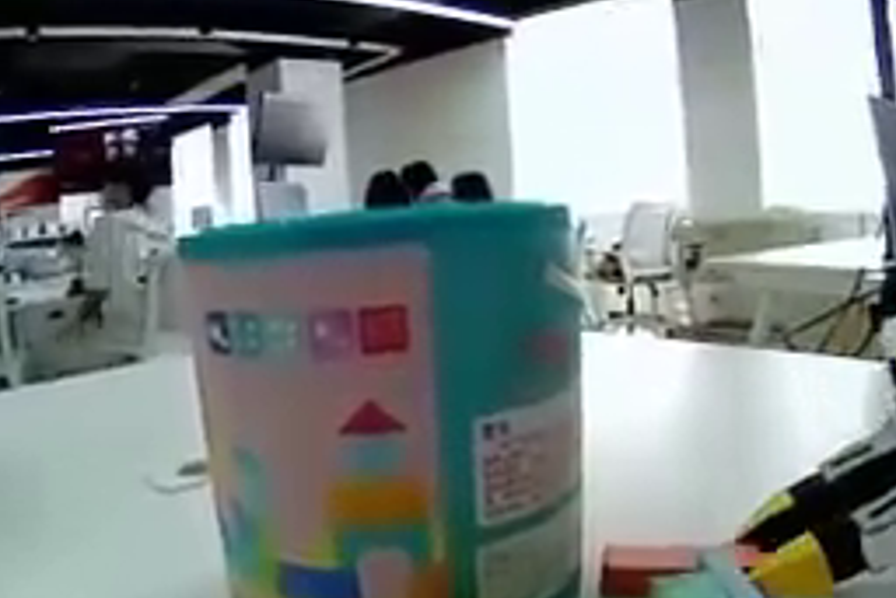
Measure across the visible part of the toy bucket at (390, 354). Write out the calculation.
True size ≈ 17.1 cm
Edge pixels: (211, 457), (580, 418)
Size in pixels = √((580 − 211)² + (457 − 418)²) = 371 px
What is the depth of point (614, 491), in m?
0.52
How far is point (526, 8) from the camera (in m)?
5.56
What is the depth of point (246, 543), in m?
0.34
